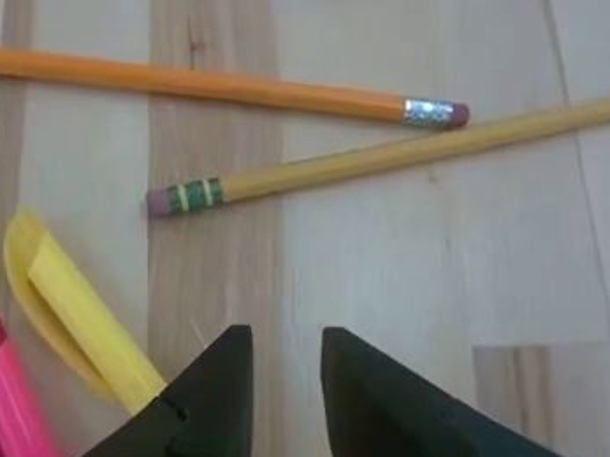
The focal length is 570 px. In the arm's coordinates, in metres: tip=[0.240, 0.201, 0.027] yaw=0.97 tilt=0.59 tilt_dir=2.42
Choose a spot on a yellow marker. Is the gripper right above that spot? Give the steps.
Yellow marker: pixel (83, 326)
Spot straight below the gripper: (260, 356)
Error right in the picture ≈ -0.046 m
Error up in the picture ≈ 0.007 m
Picture right, in the arm's axes = (cos(yaw), sin(yaw)) = (cos(0.97), sin(0.97)) = (0.565, 0.825)
Picture up, in the arm's axes = (-sin(yaw), cos(yaw)) = (-0.825, 0.565)
Move = error right * picture right + error up * picture up = -0.046 * (0.565, 0.825) + 0.007 * (-0.825, 0.565) = (-0.032, -0.034) m
Goal = tip + move = (0.240, 0.201) + (-0.032, -0.034) = (0.208, 0.167) m
Distance to move = sqrt((-0.032)^2 + (-0.034)^2) = 0.047 m
Lined up (within 0.02 m)? 0.047 >= 0.02, so no
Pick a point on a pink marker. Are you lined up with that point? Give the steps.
Pink marker: pixel (6, 394)
Spot straight below the gripper: (260, 356)
Error right in the picture ≈ -0.064 m
Error up in the picture ≈ -0.010 m
Picture right, in the arm's axes = (cos(yaw), sin(yaw)) = (cos(0.97), sin(0.97)) = (0.565, 0.825)
Picture up, in the arm's axes = (-sin(yaw), cos(yaw)) = (-0.825, 0.565)
Move = error right * picture right + error up * picture up = -0.064 * (0.565, 0.825) + (-0.010) * (-0.825, 0.565) = (-0.028, -0.058) m
Goal = tip + move = (0.240, 0.201) + (-0.028, -0.058) = (0.212, 0.143) m
Distance to move = sqrt((-0.028)^2 + (-0.058)^2) = 0.064 m
Lined up (within 0.02 m)? 0.064 >= 0.02, so no
